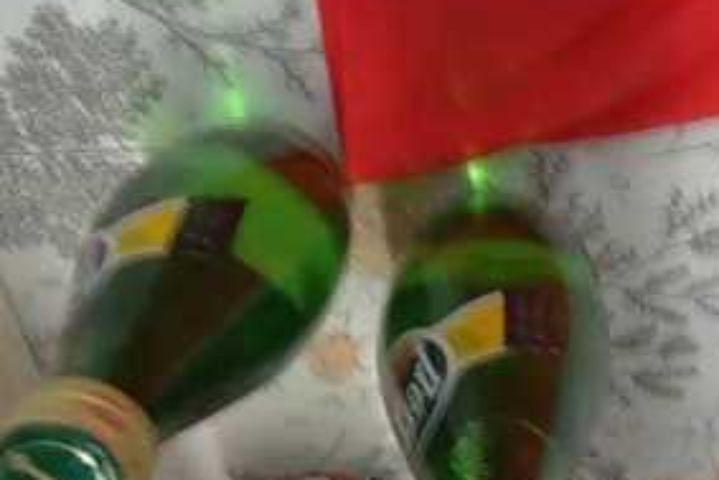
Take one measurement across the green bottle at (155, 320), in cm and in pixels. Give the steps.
True size ~ 5.2 cm
Opposite edges: (81, 246), (235, 400)
Size in pixels = sqrt((235 - 81)**2 + (400 - 246)**2) = 218 px
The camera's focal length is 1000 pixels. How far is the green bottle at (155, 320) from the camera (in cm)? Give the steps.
Distance = focal length * true size / size in pixels = 1000 * 5.2 / 218 = 23.9 cm
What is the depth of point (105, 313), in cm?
21.1
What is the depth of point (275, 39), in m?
0.325
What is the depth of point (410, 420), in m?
0.244
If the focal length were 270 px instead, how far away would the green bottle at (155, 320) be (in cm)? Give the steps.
Distance = focal length * true size / size in pixels = 270 * 5.2 / 218 = 6.4 cm
